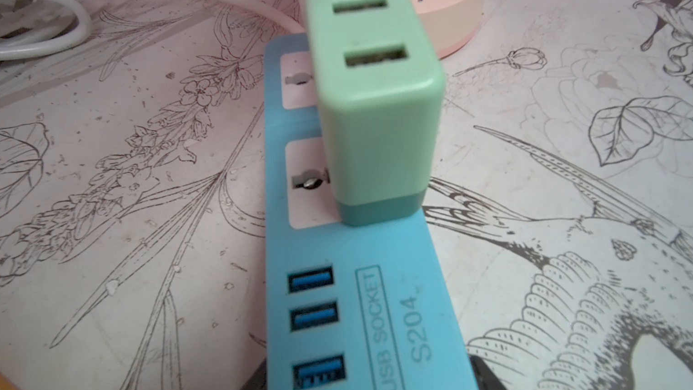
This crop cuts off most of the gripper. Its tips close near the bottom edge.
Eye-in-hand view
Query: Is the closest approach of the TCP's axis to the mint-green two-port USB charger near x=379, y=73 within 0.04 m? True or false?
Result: False.
